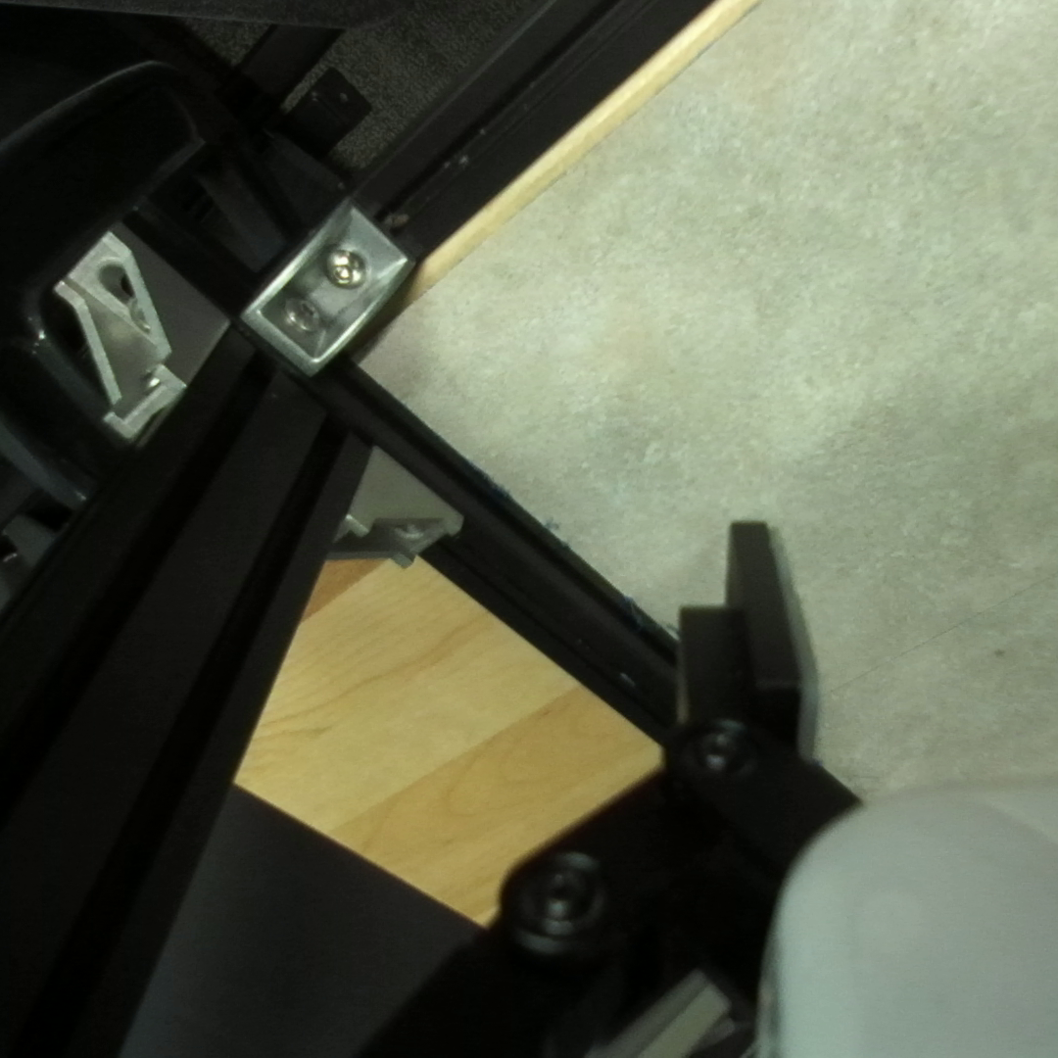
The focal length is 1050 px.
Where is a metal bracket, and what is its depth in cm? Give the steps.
Location: (336, 284)
Opposite edges: (275, 348), (382, 232)
Size in pixels = √((382 - 275)² + (348 - 232)²) = 158 px
True size ≈ 3.4 cm
Depth = focal length · true size / size in pixels = 1050 · 3.4 / 158 = 22.6 cm
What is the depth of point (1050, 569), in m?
0.288
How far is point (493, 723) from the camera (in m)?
0.332
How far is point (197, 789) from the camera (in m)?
0.160
